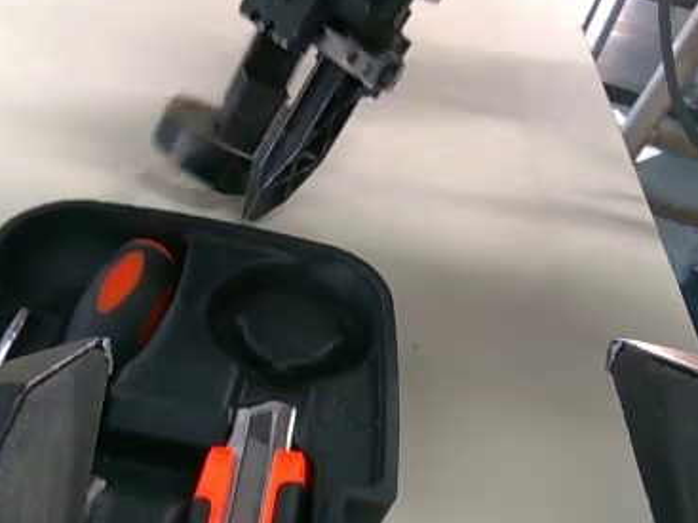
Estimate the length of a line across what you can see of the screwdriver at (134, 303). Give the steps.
Physical size ≈ 2.6 cm
Opposite edges: (92, 282), (162, 317)
Size in pixels = √((162 − 92)² + (317 − 282)²) = 78 px
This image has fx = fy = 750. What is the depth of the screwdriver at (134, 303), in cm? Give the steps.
Distance = focal length × physical size / size in pixels = 750 × 2.6 / 78 = 25.0 cm
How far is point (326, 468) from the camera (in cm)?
20.7
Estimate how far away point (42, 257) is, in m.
0.27
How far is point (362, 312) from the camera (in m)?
0.26
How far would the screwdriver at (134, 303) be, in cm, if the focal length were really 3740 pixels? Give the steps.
Distance = focal length × physical size / size in pixels = 3740 × 2.6 / 78 = 124.7 cm
